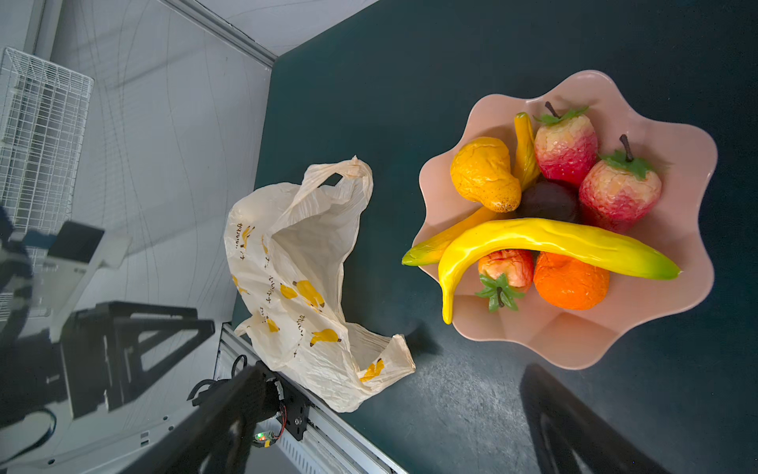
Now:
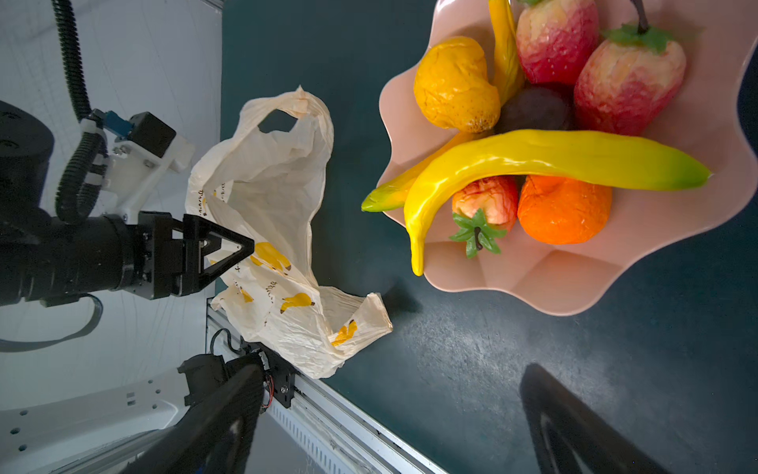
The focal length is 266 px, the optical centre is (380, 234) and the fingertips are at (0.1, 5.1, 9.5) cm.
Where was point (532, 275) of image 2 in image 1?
[545, 332]
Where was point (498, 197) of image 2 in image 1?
[518, 265]
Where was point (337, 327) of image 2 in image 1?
[365, 364]
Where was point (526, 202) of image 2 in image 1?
[541, 271]
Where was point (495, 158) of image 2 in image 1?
[518, 237]
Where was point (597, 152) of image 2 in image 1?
[598, 244]
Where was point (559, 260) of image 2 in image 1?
[567, 321]
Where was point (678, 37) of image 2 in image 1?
[654, 168]
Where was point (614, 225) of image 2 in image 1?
[611, 298]
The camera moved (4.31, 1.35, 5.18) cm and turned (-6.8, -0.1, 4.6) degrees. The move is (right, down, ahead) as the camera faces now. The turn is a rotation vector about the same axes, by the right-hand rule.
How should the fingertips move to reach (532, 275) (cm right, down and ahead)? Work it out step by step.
Match in image 1: (545, 332)
Lens distortion: small
With the camera's turn undone = (545, 332) rotated by (6.8, 0.1, -4.6) degrees = (546, 285)
Shift in x = 546 − 532 = 14 px
Pixels from centre = 546 − 380 = 166 px
Depth = (focal length × move right − pixels from centre × move ahead) ÷ shift = (266 × 4.31 − 166 × 5.18) ÷ 14 = (1146.46 − 859.88) ÷ 14 = 286.58 ÷ 14 = 20.5 cm
Right of the camera ≈ 11.7 cm
Down from the camera ≈ 3.0 cm
From the fingertips = (right, down, depth) − fingertips = (11.7, 3.0, 20.5) − (0.1, 5.1, 9.5) = (11.6, -2.1, 11.0) cm
If I closed now, would that point be between the fingertips? no
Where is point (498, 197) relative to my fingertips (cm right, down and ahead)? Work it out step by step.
Match in image 1: (518, 265)
Lens distortion: small, but non-square pixels can throw off triangulation
Depth by eye ≈ 21.0 cm
Right of the camera ≈ 9.3 cm
Down from the camera ≈ -2.7 cm
From the fingertips = (right, down, depth) − fingertips = (9.3, -2.7, 21.0) − (0.1, 5.1, 9.5) = (9.2, -7.8, 11.5) cm
If I closed now, would that point be between the fingertips? no
